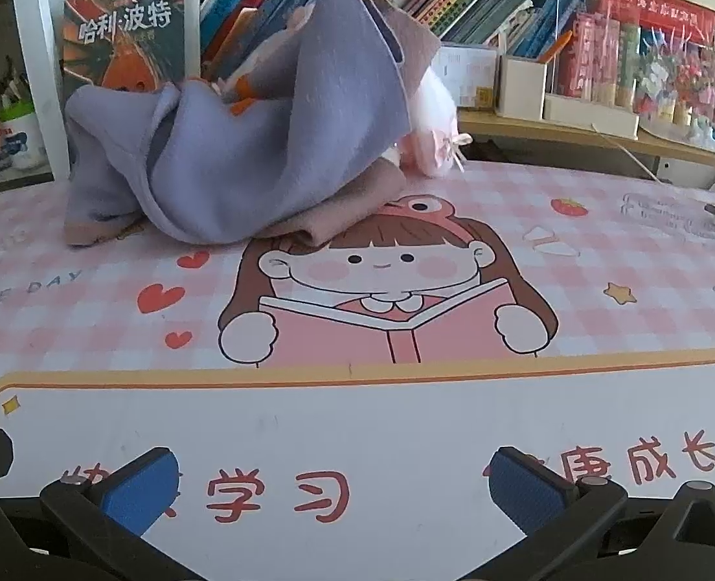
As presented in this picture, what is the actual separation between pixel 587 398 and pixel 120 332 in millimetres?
279

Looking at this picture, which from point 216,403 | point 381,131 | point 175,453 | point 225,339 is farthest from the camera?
point 381,131

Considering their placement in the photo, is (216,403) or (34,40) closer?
(216,403)

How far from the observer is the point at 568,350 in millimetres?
266

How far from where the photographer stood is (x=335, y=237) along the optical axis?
37.0 cm

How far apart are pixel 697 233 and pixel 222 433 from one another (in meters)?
0.469

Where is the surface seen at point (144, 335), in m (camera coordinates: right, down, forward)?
(-0.131, 0.026, 0.276)

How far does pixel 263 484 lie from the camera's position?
0.194 meters

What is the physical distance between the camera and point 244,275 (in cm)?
32.8

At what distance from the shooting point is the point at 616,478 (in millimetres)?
191

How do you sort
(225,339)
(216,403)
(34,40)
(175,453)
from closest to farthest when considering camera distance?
(175,453) → (216,403) → (225,339) → (34,40)

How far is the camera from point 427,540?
0.567 ft

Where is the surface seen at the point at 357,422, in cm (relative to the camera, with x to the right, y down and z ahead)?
(0.0, 6.3, 22.4)

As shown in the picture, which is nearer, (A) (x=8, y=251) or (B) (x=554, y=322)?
(B) (x=554, y=322)

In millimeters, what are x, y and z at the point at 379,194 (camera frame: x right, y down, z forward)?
(19, -79, 394)

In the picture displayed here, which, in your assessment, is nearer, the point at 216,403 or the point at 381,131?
the point at 216,403

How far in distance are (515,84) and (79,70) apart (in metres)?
0.498

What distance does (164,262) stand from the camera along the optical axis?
1.136 ft

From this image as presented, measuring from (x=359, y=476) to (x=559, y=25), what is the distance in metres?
0.566

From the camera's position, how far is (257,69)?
36.5 cm

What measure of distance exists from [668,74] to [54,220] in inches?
29.12

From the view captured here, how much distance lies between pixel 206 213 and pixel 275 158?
64 millimetres

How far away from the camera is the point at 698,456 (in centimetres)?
19.6
